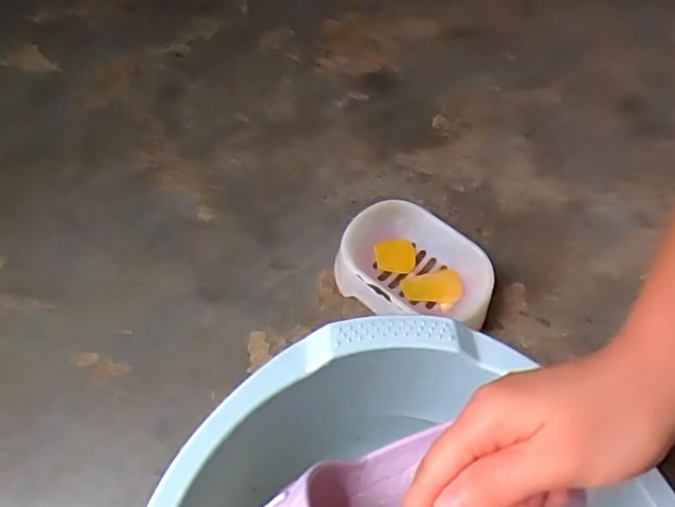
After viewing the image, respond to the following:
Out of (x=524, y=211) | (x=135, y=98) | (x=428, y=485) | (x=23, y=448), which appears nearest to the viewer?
(x=428, y=485)

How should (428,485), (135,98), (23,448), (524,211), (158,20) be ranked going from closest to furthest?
(428,485) < (23,448) < (524,211) < (135,98) < (158,20)

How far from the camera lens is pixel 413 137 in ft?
2.373

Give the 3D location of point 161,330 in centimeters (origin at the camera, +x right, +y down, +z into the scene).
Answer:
(-17.7, 7.8, 56.0)

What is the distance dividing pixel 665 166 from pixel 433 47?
362 mm

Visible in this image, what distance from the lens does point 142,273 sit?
59.4cm

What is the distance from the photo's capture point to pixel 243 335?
0.567m

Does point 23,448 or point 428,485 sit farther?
point 23,448

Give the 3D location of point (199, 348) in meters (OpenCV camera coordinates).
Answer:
(-0.137, 0.095, 0.555)

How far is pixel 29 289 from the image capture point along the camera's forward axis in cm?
57.7

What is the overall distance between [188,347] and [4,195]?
0.300 meters

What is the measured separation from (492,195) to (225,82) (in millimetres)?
377

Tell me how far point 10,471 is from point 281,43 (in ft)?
2.024

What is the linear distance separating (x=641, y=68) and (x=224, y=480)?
2.663ft

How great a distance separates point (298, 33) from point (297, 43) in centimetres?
1.7

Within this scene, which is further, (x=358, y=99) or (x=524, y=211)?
(x=358, y=99)

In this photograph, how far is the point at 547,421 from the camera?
0.235 metres

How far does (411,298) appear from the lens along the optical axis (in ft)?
1.857

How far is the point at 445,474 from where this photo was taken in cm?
25.2

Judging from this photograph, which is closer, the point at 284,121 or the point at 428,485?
the point at 428,485

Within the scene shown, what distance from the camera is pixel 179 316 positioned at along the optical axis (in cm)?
56.9

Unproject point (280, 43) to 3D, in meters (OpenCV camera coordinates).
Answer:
(-0.082, -0.300, 0.795)

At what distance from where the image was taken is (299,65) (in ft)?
2.582
